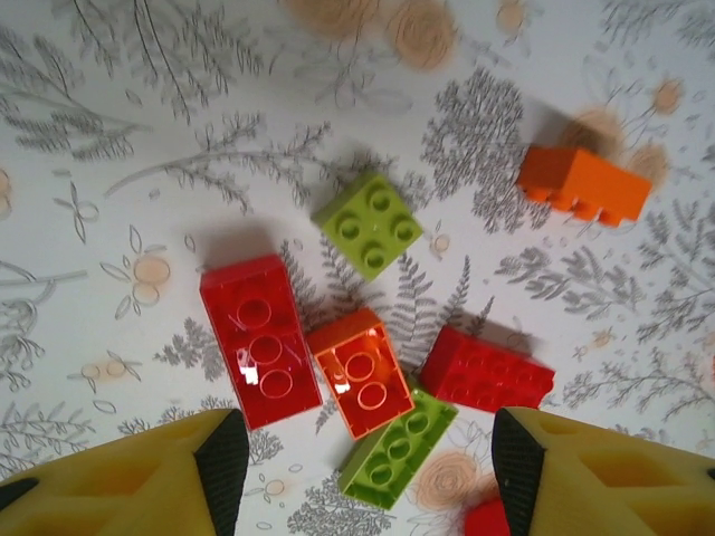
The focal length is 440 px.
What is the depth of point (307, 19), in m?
0.16
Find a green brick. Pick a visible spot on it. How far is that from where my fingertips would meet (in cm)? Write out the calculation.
Where the fingertips would meet: pixel (369, 427), depth ≈ 9.4 cm
Green brick: pixel (369, 222), depth ≈ 17.1 cm
Ahead = object depth − fingertip depth = 17.1 − 9.4 = 7.7 cm
Right of the fingertips ≈ 0.1 cm
Down from the fingertips ≈ -5.2 cm
Straight-line distance = √(ahead² + right² + down²) = √(7.7² + 0.1² + (-5.2)²) = 9.3 cm
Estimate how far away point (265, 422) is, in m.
0.17
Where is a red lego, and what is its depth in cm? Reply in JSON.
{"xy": [249, 302], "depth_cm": 16.0}
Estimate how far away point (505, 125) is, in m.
0.20
